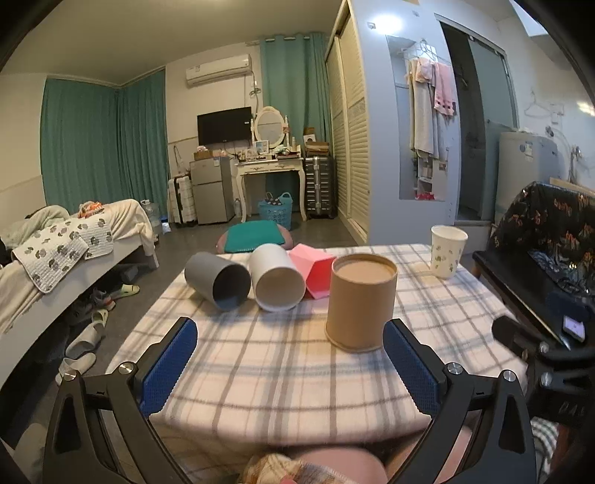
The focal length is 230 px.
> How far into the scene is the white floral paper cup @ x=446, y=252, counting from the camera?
12.7 inches
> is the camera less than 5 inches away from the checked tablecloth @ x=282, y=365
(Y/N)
N
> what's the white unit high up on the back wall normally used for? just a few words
cooling or heating the room
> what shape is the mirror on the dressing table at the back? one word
oval
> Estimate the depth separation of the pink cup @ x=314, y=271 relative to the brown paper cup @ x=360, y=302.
4.2 inches
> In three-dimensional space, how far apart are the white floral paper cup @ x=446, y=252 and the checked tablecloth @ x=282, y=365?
12.5 inches
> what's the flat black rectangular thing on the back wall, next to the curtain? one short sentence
it's a flat-screen tv.
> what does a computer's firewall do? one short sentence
it filters network traffic to block unwanted connections.
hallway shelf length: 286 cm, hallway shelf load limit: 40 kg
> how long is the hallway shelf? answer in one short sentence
the hallway shelf is 286 cm long.
